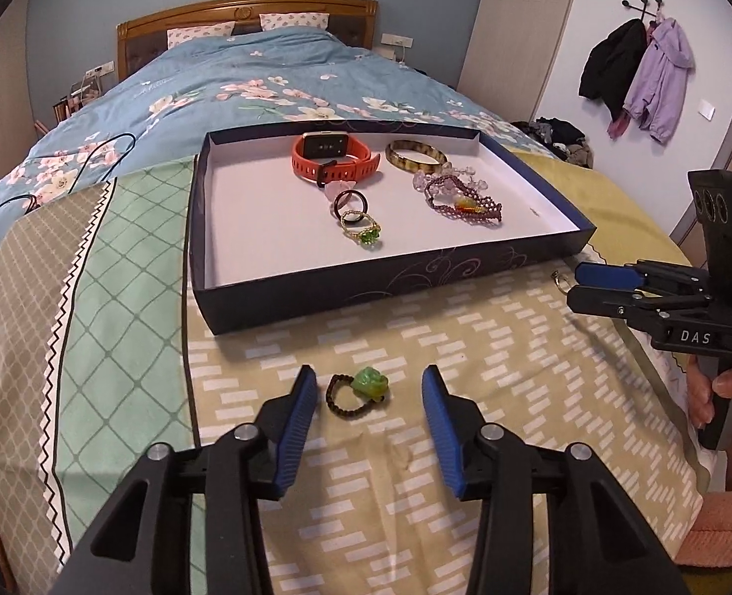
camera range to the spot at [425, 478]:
10.7 centimetres
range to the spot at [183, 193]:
20.2 centimetres
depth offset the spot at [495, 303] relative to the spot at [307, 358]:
4.0 centimetres
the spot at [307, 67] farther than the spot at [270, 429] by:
92.3 centimetres
